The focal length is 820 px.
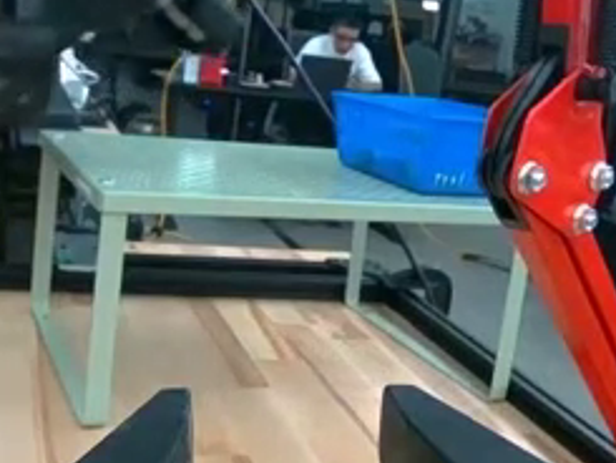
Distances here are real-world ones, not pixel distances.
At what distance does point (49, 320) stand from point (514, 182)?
497 millimetres

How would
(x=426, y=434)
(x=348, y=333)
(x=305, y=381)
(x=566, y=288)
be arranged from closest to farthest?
(x=426, y=434), (x=566, y=288), (x=305, y=381), (x=348, y=333)

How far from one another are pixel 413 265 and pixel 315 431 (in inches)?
13.64

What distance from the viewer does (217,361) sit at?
24.77 inches

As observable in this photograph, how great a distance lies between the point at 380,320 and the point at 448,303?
0.10 m

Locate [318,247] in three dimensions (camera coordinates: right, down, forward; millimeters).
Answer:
(9, 19, 896)

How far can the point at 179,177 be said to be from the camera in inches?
21.29

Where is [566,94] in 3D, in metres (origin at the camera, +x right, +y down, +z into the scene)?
(0.072, -0.038, 0.244)

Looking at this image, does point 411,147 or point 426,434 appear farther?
point 411,147

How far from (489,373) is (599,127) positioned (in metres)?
0.44

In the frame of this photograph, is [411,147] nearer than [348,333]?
Yes

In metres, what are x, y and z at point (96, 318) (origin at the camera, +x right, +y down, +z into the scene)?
(-0.125, 0.051, 0.476)

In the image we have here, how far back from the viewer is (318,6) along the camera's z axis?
4.70 metres

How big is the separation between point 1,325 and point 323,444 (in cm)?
28.4

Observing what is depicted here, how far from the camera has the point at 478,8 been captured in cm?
533.4

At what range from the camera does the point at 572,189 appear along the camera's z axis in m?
0.26

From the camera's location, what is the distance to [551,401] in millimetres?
612

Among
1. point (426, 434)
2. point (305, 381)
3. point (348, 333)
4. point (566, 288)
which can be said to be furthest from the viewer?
point (348, 333)

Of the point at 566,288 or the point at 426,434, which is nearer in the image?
the point at 426,434

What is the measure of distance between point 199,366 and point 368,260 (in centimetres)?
28.0

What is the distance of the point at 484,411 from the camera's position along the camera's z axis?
0.61 m

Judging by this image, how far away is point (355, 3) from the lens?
4.77 meters

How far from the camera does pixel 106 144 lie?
62.9 centimetres
